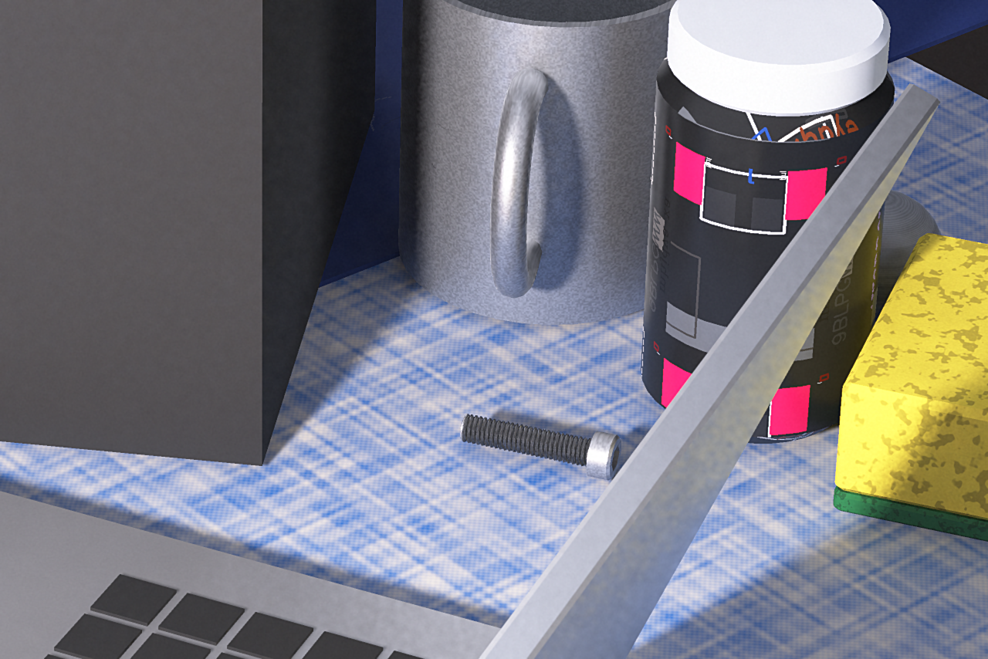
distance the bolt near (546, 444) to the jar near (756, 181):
3.7in
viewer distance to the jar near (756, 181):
44.6in
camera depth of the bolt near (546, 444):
45.9in
